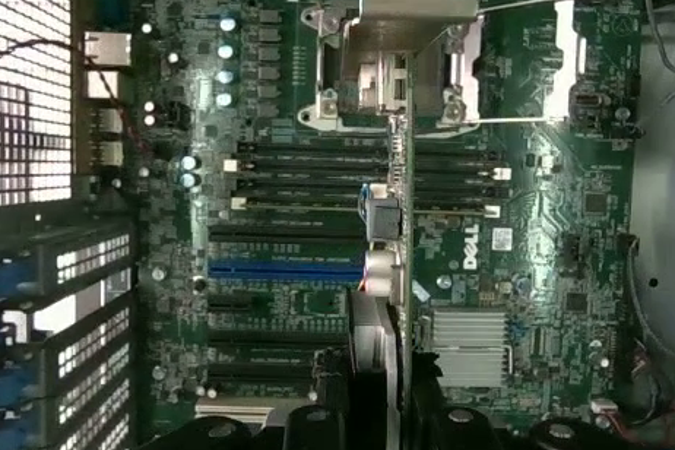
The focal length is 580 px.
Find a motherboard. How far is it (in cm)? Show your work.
Pixel: (257, 159)
Opposite edges: (122, 169), (631, 175)
Span in the image = √((631 - 122)² + (175 - 169)²) = 509 px
Real span ≈ 29.0 cm
Depth = focal length × real span / span in the image = 580 × 29.0 / 509 = 33.0 cm
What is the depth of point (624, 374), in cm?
33.8
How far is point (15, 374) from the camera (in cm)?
21.8
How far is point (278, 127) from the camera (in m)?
0.326
